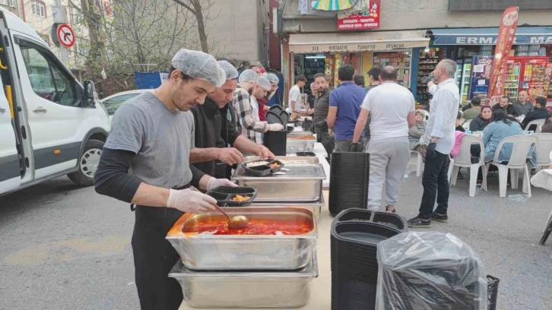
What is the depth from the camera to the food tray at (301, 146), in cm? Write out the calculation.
Edge pixels: (286, 145), (313, 147)
Actual size across the line of sight ~ 32.1 cm
Apparent size = sqrt((313 - 286)**2 + (147 - 145)**2) = 27 px
Focal length ~ 360 px
Distance from the camera = focal length * actual size / apparent size = 360 * 32.1 / 27 = 428.0 cm
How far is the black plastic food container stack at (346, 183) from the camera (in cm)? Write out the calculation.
Edge pixels: (337, 152), (334, 216)
Actual size across the line of sight ~ 38.8 cm
Apparent size = sqrt((337 - 334)**2 + (216 - 152)**2) = 64 px
Distance from the camera = focal length * actual size / apparent size = 360 * 38.8 / 64 = 218.2 cm
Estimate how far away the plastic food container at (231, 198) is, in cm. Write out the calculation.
Edge pixels: (206, 193), (256, 193)
Actual size across the line of sight ~ 24.5 cm
Apparent size = 256 - 206 = 50 px
Distance from the camera = focal length * actual size / apparent size = 360 * 24.5 / 50 = 176.4 cm
